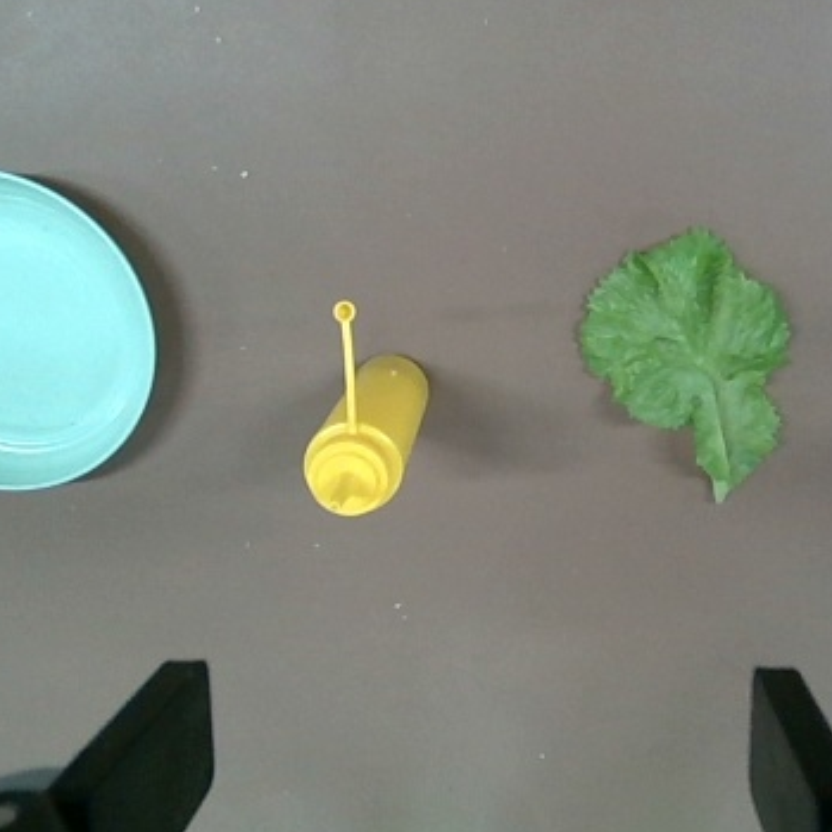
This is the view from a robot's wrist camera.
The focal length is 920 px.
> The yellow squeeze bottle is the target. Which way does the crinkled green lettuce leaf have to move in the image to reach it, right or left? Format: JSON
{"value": "left"}
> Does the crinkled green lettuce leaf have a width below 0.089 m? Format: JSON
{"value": false}
